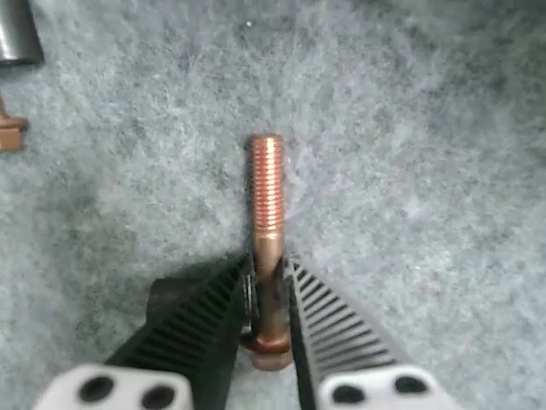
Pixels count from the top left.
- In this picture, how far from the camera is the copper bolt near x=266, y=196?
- approximately 11.3 cm
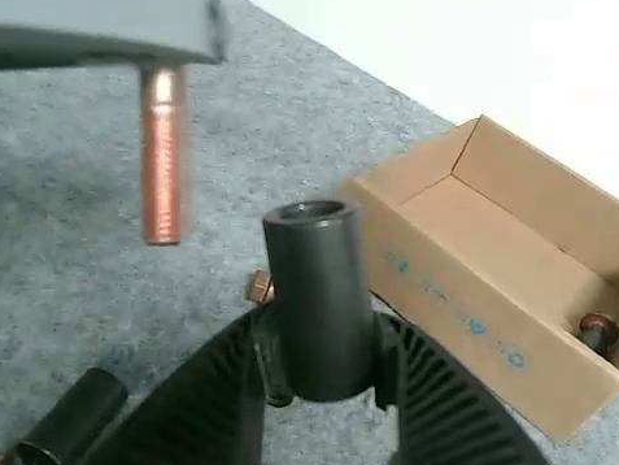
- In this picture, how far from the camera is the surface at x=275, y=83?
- approximately 45.1 cm
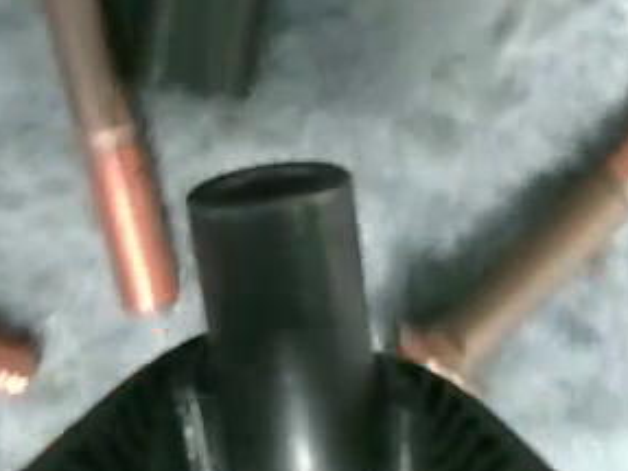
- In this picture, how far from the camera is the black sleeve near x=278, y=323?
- approximately 10.5 cm
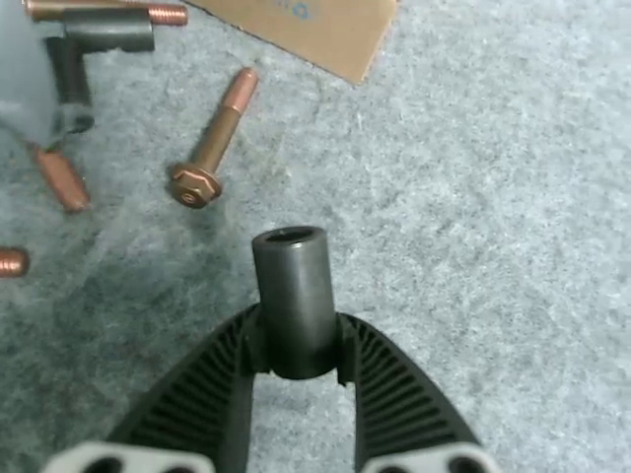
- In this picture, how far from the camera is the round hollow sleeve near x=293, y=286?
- approximately 11.0 cm
